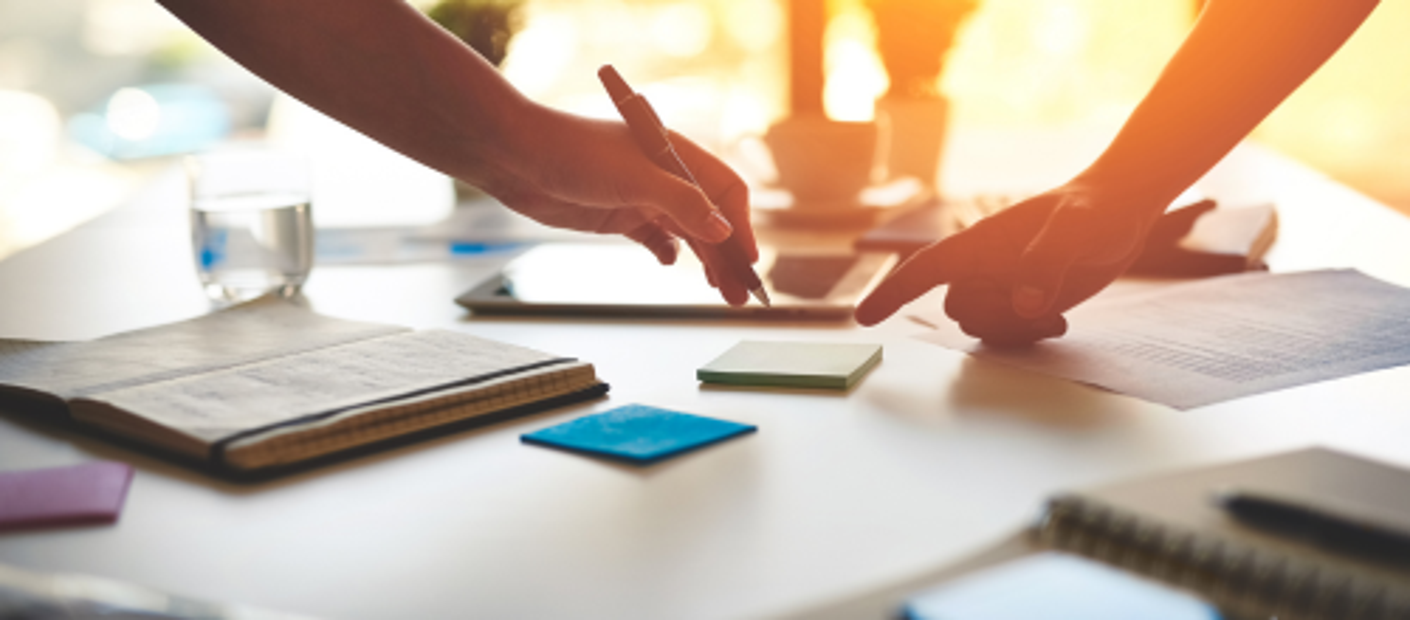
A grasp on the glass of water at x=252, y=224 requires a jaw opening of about 8.0 centimeters.
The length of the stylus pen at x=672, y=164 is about 14.7 centimeters.
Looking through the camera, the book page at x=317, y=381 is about 66.8 centimeters away.
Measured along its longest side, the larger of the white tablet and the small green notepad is the white tablet.
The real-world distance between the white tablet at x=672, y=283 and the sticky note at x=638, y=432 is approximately 28.7 centimeters.
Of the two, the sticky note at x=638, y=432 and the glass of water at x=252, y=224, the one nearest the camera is the sticky note.
